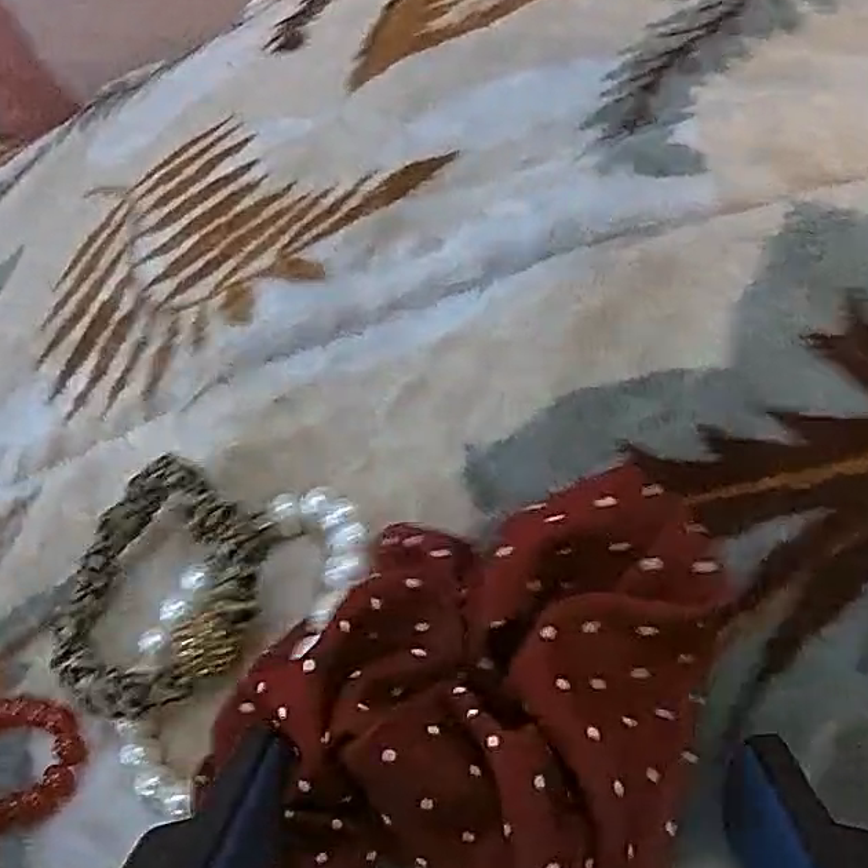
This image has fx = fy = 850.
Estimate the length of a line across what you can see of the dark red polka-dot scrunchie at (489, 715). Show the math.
Actual span ≈ 6.6 cm
Edge pixels: (233, 697), (695, 714)
Span in pixels = √((695 − 233)² + (714 − 697)²) = 462 px
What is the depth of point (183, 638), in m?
0.171
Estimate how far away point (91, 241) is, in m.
0.293
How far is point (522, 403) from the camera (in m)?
0.173
